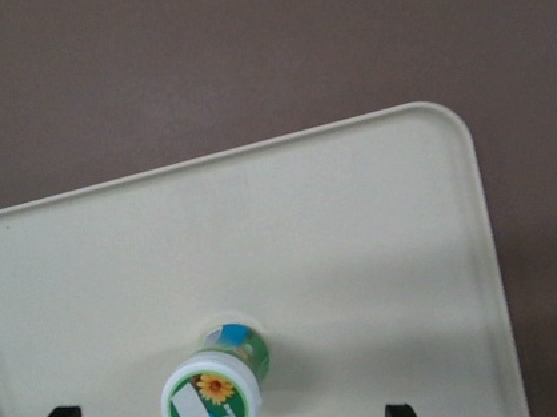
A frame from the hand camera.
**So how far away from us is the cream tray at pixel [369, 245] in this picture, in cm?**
34.8 centimeters

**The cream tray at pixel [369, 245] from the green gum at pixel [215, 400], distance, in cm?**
14.4 centimeters

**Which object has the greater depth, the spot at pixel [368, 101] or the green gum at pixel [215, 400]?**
the spot at pixel [368, 101]

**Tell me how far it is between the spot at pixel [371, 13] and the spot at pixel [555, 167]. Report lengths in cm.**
15.6 centimeters

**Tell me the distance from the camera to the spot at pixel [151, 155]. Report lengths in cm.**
35.9 centimeters

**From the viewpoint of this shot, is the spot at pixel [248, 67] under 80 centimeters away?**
yes

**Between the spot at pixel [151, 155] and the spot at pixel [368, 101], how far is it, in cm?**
15.3 centimeters

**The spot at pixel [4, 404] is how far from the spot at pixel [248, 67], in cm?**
31.0 centimeters

